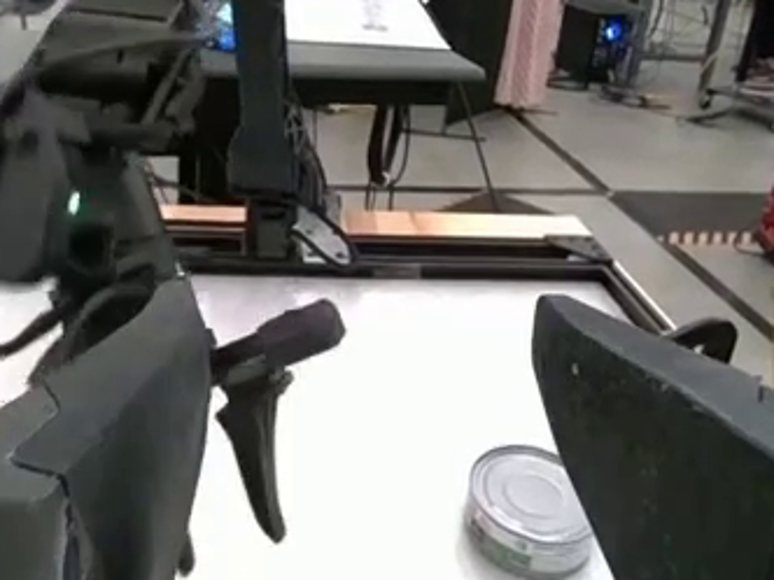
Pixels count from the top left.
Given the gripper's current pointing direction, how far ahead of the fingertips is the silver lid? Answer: roughly 12 in
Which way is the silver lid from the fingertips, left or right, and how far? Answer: 5 in to the right
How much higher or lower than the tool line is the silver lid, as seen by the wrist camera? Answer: 12 in down
